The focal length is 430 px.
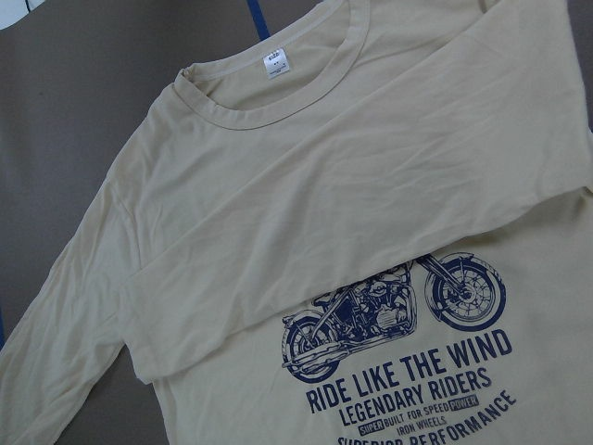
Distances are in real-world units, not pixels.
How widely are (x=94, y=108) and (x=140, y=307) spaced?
8.79 inches

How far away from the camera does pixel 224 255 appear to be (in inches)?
14.95

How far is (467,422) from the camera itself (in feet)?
0.957

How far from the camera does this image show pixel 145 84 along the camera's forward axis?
44.2cm

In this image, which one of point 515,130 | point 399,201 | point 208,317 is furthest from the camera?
point 208,317

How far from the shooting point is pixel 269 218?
0.368 meters

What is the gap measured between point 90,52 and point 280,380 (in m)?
0.407

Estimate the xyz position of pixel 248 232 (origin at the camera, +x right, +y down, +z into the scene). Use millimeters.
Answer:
(-43, 10, 374)

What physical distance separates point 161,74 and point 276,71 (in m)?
0.131

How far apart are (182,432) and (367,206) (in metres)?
0.253

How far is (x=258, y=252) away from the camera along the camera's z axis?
0.368 m

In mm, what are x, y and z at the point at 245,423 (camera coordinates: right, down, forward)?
(-43, 167, 353)

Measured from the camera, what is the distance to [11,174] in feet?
1.647

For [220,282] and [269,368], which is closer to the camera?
[269,368]

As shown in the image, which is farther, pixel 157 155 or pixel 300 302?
pixel 157 155

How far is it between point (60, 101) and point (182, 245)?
0.799 feet

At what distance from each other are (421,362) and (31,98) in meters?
0.512

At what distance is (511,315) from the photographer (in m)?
0.289

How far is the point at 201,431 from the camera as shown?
367 mm

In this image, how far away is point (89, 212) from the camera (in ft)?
1.450

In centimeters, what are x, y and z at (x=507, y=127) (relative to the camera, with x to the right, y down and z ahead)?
(14.6, -6.5, 29.9)

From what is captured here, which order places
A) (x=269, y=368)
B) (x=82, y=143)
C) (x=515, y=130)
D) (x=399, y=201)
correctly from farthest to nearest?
(x=82, y=143)
(x=269, y=368)
(x=399, y=201)
(x=515, y=130)

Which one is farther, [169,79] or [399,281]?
[169,79]
